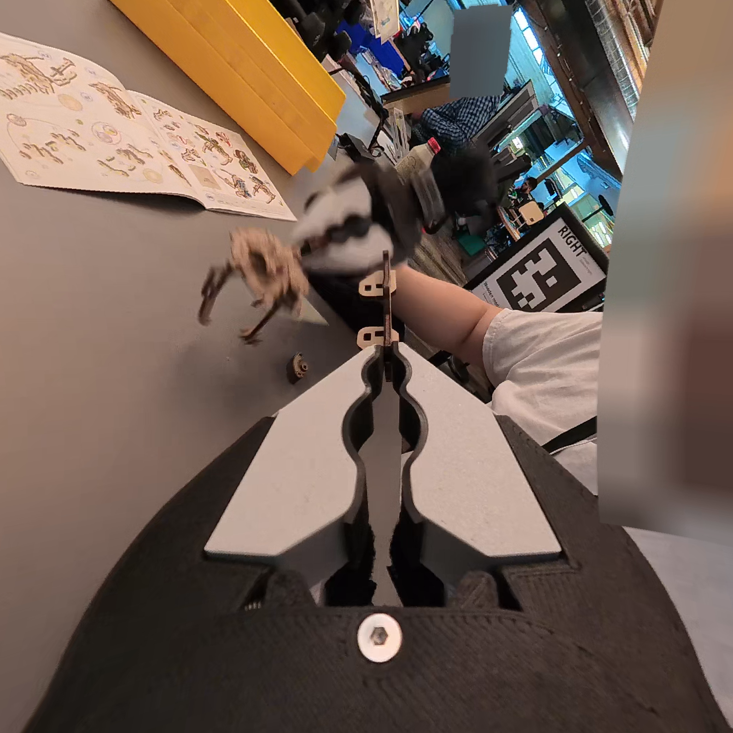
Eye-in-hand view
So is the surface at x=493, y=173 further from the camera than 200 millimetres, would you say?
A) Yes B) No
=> A
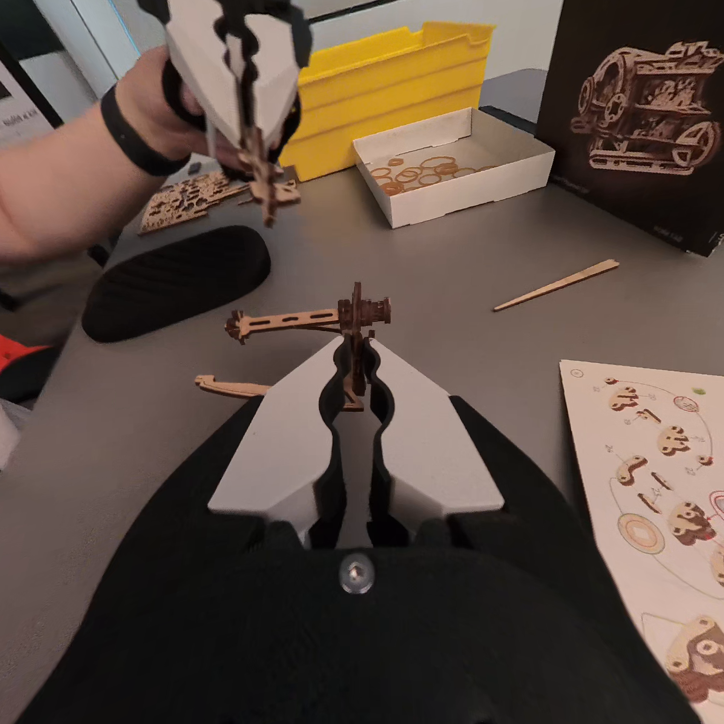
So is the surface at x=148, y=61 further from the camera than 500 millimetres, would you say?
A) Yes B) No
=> B
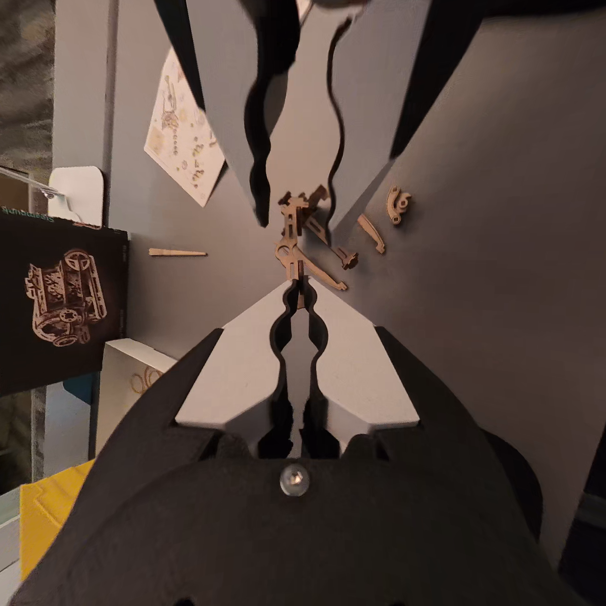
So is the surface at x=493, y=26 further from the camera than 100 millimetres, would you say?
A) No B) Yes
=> B
